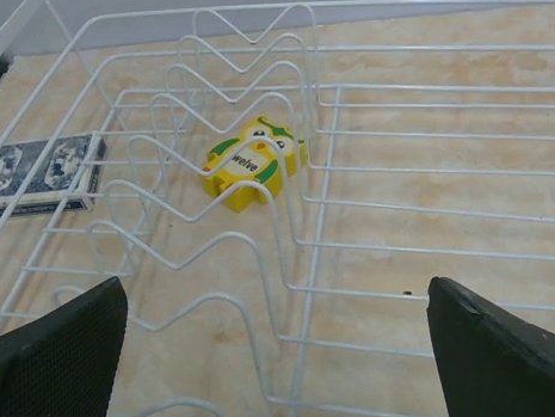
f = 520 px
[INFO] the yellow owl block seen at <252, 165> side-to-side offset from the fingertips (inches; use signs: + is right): -0.7
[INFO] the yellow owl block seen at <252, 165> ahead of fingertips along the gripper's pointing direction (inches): 6.7
